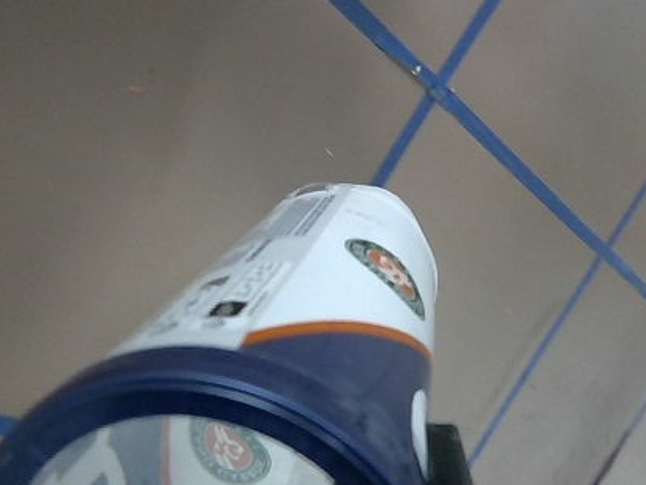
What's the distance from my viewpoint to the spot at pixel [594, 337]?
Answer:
60.2cm.
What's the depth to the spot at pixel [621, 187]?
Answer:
53.1cm.
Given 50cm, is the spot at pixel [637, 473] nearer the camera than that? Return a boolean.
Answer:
False
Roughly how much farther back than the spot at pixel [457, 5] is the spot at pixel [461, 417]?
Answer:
15.8cm.
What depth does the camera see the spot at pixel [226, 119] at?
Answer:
32.7cm.
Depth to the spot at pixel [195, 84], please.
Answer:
31.2cm.
